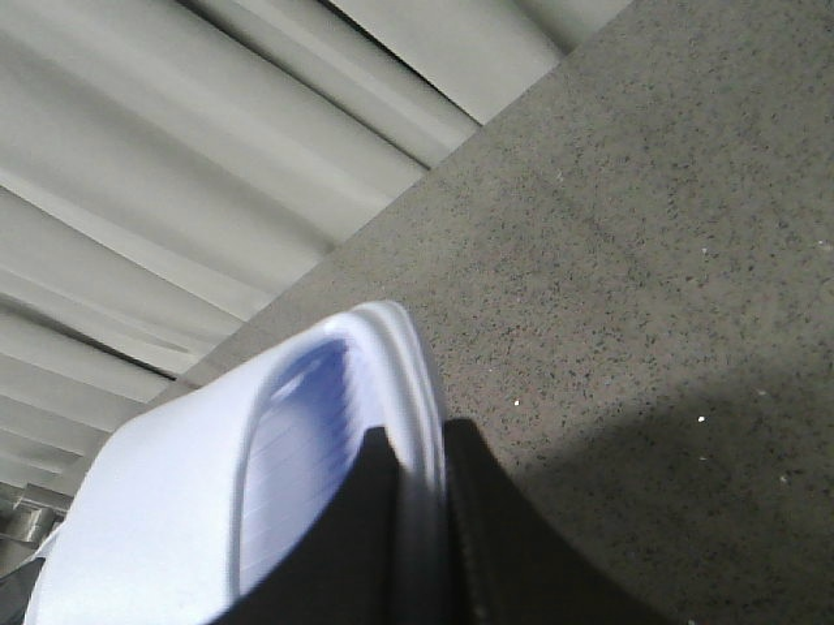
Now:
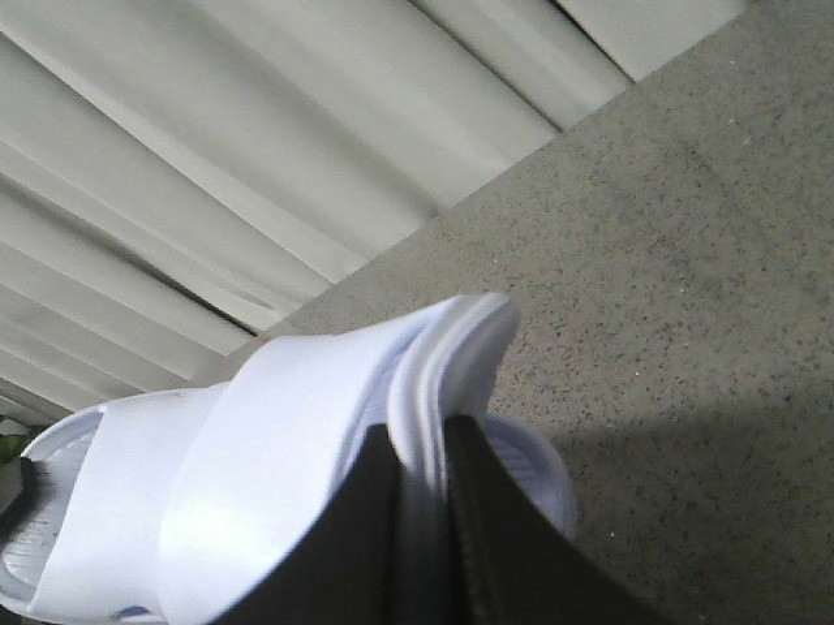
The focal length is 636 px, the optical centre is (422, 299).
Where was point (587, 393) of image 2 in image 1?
[456, 391]
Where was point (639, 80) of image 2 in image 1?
[484, 124]
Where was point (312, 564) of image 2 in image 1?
on the gripper
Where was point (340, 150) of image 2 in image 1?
[236, 200]
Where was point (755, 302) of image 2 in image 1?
[565, 304]
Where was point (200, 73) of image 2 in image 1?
[93, 142]
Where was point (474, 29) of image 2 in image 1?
[341, 90]
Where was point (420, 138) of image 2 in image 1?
[308, 184]
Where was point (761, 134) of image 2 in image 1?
[568, 170]
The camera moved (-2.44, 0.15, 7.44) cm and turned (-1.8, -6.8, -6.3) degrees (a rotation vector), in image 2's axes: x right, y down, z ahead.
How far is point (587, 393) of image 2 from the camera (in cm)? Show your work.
Match in image 1: (456, 391)
Lens distortion: small
Without the rotation = (456, 391) rotated by (1.8, 6.8, 6.3) degrees = (523, 379)
Disparity in x = 523 − 587 = -64 px
Pixels from centre = 523 − 422 = 101 px
Depth = (focal length × move right − pixels from centre × move ahead) ÷ disparity = (636 × (-2.44) − 101 × 7.44) ÷ (-64) = (-1551.84 − 751.44) ÷ (-64) = -2303.28 ÷ (-64) = 36.0 cm
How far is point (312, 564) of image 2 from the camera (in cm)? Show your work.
Match in image 1: it moves with the camera, so can't triangulate
Depth ≈ 7.3 cm
